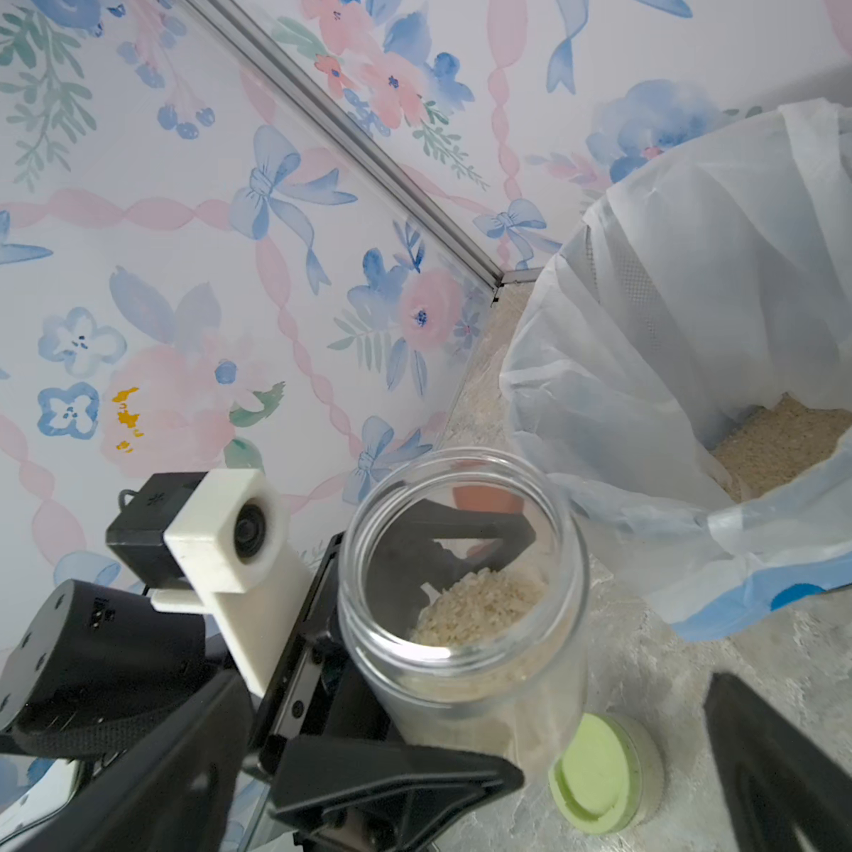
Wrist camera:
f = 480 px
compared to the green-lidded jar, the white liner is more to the right in this shot.
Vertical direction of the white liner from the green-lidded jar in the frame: up
